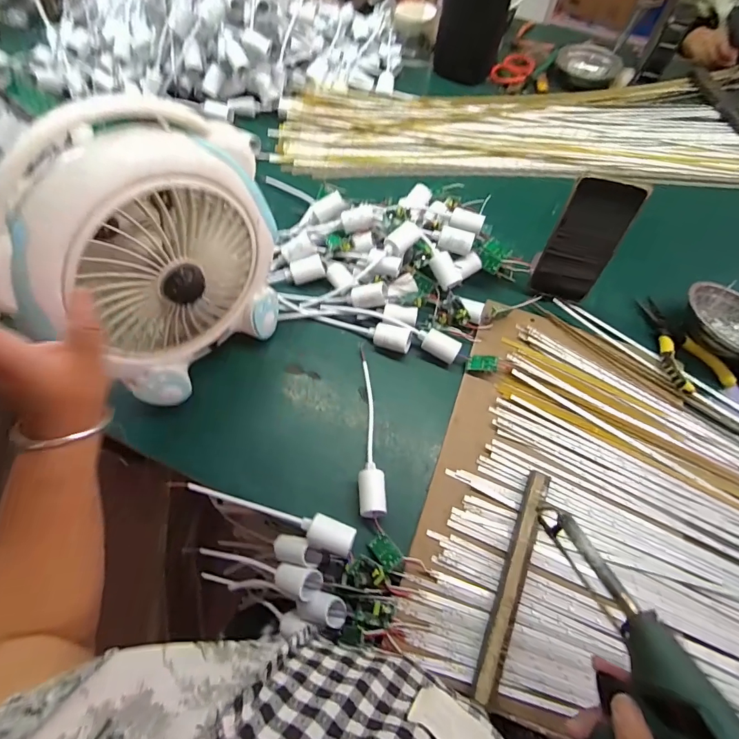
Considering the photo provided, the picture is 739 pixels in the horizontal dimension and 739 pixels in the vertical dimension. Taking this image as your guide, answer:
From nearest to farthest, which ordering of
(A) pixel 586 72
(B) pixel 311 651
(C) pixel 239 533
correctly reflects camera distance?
(B) pixel 311 651 → (C) pixel 239 533 → (A) pixel 586 72

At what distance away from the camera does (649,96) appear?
82.1cm

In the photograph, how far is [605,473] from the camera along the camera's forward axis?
0.459m

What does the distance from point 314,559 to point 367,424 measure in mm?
149

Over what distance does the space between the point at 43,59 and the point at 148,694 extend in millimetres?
1011

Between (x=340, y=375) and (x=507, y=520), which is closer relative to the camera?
(x=507, y=520)

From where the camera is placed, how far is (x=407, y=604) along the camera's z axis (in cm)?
39.7

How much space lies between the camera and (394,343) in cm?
51.6

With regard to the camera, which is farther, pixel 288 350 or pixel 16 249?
pixel 288 350

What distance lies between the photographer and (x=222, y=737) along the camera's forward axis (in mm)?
210

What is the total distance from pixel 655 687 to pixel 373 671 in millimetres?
187

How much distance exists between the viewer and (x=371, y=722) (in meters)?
0.260

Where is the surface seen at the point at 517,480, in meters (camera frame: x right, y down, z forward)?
(0.160, 0.120, 0.458)

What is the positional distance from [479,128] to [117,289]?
657 mm

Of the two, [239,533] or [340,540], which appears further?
[239,533]

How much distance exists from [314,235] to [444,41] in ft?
1.760

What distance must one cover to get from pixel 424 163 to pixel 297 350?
16.35 inches

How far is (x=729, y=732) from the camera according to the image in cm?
24.3

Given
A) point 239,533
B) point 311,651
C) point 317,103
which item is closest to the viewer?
point 311,651

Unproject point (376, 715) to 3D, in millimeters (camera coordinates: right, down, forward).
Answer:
(4, 218, 266)

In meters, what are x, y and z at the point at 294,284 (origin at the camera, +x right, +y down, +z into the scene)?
(-0.102, -0.116, 0.576)

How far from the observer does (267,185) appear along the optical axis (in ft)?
2.162

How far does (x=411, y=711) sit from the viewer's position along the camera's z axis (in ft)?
0.893
